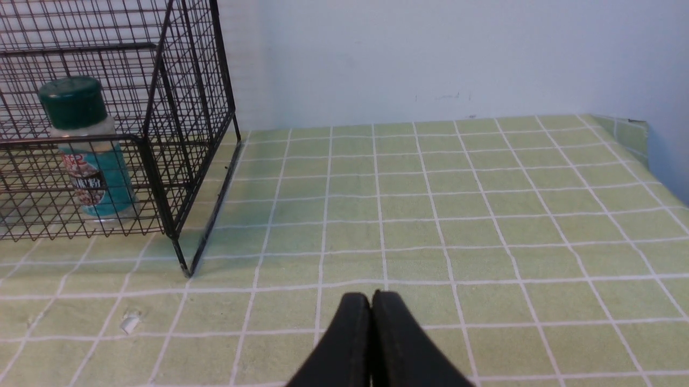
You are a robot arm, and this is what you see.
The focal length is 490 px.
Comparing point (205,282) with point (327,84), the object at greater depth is point (327,84).
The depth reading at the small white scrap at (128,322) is 33.6 centimetres.
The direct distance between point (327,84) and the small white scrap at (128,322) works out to 33.1 centimetres.
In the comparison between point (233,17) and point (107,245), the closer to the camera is point (107,245).
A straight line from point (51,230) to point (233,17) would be 27.1 centimetres long.
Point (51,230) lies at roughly 43.1 centimetres from the camera.
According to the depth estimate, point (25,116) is 55.4 centimetres from the camera.
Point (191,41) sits 41.7 centimetres from the camera.
